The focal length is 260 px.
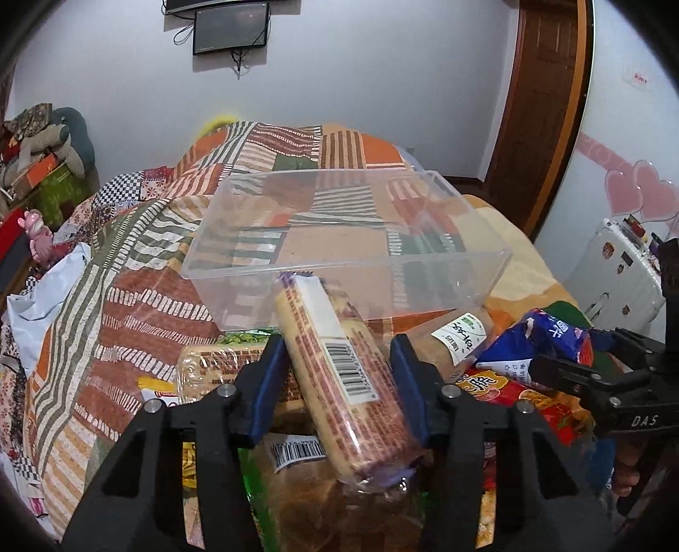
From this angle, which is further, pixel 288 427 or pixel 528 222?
pixel 528 222

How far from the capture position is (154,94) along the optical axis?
897 millimetres

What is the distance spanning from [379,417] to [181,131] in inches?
64.67

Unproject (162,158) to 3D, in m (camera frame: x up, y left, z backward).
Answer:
(0.691, 1.061, -1.178)

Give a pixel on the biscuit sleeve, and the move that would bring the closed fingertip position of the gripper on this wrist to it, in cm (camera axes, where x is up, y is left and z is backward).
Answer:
(340, 373), offset (-0.3, 0.0, 3.5)

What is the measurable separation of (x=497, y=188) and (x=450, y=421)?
93.45 inches

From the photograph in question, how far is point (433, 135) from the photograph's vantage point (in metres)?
1.688

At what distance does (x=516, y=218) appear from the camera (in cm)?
172.2

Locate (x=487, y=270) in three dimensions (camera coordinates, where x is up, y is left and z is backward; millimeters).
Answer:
(4, -123, -194)

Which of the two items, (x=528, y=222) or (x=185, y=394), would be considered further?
(x=528, y=222)

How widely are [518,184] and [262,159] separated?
198.4 cm

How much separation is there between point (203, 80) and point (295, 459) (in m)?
1.613

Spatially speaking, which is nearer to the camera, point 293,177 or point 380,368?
point 380,368

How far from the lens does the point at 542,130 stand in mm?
1250

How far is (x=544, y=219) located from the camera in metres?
1.032

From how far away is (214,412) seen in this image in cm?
6.5

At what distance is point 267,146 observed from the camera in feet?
1.896

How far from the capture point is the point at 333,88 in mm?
1270
